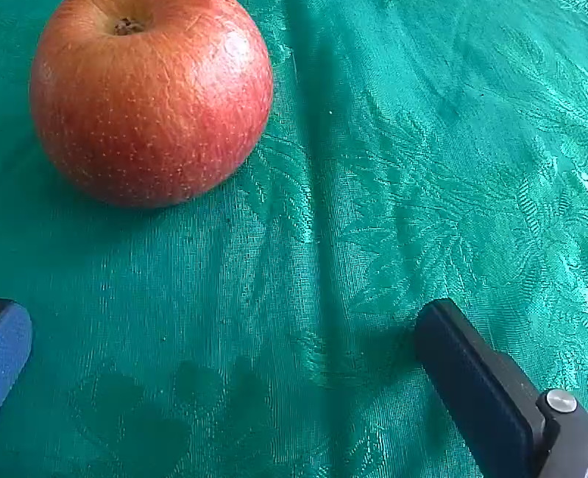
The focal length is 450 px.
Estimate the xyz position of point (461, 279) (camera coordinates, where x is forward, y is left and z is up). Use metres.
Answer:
(0.131, -0.051, -0.013)

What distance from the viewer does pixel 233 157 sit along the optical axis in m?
0.113

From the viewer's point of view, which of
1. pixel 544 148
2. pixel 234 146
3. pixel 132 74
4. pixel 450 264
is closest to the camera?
pixel 132 74

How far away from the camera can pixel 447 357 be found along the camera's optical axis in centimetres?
10.1

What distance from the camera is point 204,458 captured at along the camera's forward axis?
3.91 inches

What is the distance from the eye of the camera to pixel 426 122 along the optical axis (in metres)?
0.158

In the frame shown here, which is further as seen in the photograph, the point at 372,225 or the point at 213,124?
the point at 372,225

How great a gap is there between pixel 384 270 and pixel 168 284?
6.1 cm

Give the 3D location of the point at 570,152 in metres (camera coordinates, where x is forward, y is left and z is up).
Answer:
(0.165, -0.119, 0.031)

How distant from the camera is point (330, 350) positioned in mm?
116

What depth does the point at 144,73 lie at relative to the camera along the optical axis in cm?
8.6

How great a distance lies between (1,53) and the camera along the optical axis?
0.152 meters

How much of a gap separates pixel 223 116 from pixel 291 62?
78 mm

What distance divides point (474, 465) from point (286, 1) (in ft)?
0.633

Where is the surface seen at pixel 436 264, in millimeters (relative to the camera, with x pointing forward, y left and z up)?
(132, -43, -8)

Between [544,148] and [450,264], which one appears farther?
[544,148]

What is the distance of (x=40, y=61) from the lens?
90mm

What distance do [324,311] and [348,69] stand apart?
0.096m

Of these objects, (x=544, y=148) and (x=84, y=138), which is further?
(x=544, y=148)

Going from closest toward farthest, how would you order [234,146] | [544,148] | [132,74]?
[132,74]
[234,146]
[544,148]

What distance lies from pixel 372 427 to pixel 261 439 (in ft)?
0.092

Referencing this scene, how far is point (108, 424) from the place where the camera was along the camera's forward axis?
99mm

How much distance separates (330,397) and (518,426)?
0.167ft
